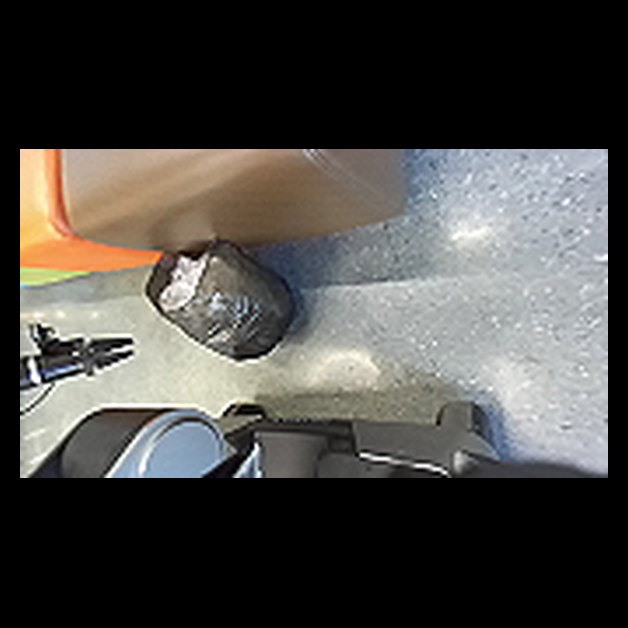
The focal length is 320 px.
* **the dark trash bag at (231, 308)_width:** 202 mm
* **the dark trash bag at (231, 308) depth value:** 655 mm
